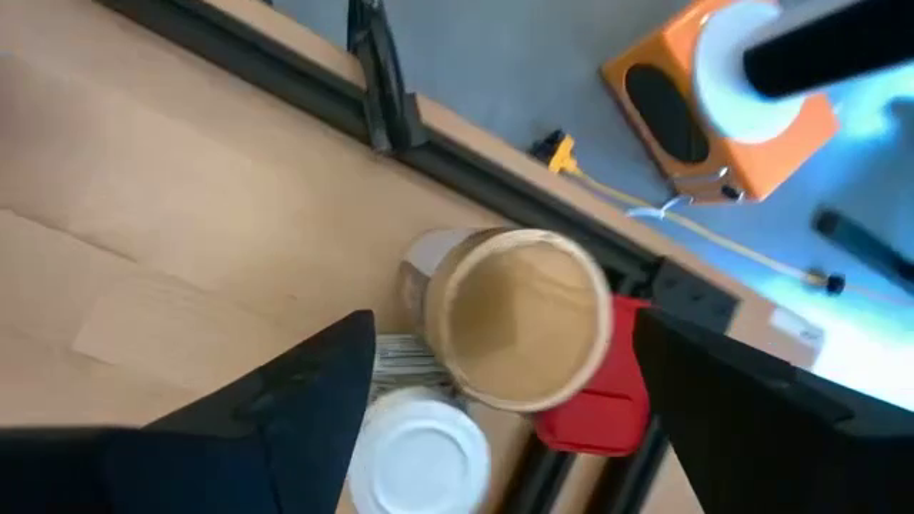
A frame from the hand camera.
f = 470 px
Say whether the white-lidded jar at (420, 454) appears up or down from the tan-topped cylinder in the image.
Down.

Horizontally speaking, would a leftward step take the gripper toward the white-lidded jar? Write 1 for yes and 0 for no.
1

